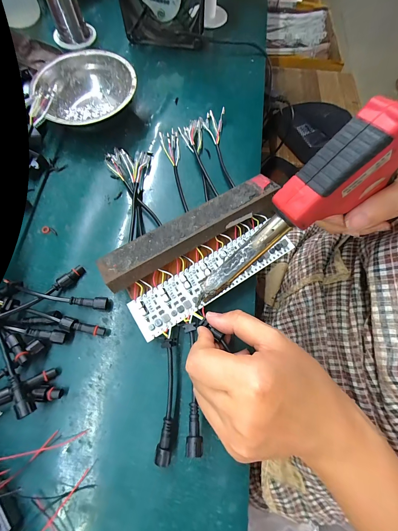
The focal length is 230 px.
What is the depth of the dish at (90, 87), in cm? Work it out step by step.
Opposite edges: (30, 87), (136, 87)
Real size ≈ 14.0 cm
Size in pixels = 136 − 30 = 106 px
Depth = focal length × real size / size in pixels = 230 × 14.0 / 106 = 30.4 cm
